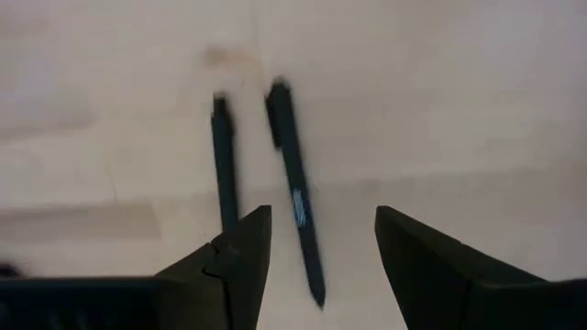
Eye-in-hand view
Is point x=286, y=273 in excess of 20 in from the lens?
nope
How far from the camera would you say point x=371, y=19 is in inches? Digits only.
5.5
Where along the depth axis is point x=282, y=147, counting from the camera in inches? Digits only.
6.2
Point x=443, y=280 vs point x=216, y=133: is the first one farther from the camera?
nope
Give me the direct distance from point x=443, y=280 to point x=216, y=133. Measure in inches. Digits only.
5.0
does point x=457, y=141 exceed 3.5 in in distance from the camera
yep
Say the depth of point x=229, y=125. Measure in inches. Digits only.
6.3
